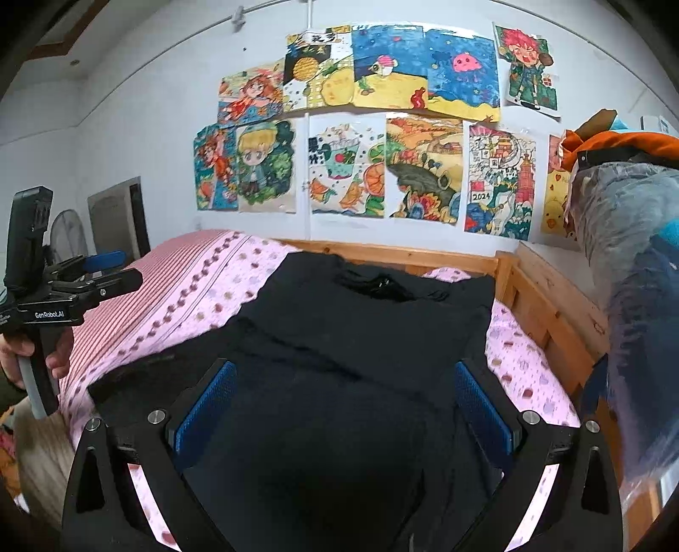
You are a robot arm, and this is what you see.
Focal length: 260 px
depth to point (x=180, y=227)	1108 millimetres
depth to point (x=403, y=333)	421 millimetres
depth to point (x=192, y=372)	329 millimetres
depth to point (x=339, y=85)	689 millimetres
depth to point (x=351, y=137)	776 millimetres
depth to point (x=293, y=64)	676 millimetres
